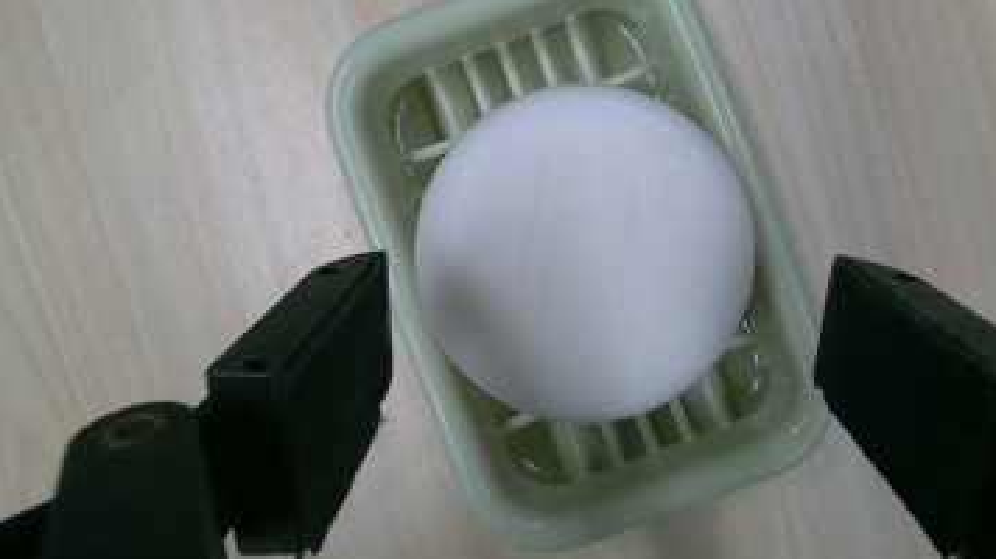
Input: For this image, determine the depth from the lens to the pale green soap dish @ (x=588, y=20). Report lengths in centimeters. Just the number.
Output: 15.1
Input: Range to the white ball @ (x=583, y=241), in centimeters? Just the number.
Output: 11.1
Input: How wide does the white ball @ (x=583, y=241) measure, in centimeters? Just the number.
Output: 6.4
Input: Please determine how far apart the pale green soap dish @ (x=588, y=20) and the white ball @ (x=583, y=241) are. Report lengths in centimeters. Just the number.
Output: 6.8
